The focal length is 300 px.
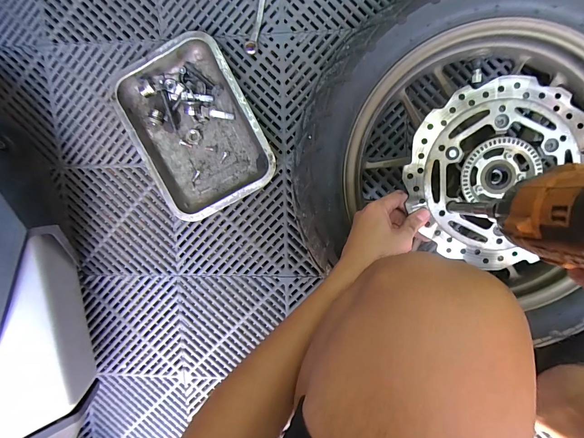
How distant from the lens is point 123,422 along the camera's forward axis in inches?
23.66

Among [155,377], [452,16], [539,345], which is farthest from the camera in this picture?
[155,377]

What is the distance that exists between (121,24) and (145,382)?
2.089 feet

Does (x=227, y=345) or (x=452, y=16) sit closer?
(x=452, y=16)

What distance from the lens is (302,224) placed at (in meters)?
0.429

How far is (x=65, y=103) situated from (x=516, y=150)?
0.677 m

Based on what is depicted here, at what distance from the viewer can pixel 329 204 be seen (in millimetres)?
403

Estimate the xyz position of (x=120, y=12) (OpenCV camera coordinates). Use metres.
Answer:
(-0.275, -0.331, 0.485)

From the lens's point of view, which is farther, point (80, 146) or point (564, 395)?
point (80, 146)

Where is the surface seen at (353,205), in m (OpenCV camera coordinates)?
(0.085, -0.019, 0.417)

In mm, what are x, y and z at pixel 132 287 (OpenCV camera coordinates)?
(-294, 127, 558)

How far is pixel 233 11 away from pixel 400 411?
0.552m

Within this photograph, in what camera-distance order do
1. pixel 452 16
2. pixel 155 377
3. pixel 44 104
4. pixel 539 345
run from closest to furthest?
pixel 452 16 < pixel 539 345 < pixel 44 104 < pixel 155 377

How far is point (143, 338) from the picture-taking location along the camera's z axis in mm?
570

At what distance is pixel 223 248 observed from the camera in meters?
0.536

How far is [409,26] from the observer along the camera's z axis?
36.5 centimetres

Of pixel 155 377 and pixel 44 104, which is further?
pixel 155 377

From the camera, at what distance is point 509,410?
15.5cm

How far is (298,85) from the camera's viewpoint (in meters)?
0.486

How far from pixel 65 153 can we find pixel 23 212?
0.159m

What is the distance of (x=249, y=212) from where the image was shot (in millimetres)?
524

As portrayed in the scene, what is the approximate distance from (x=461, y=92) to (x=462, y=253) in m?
0.200

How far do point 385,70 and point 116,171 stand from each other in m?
0.454
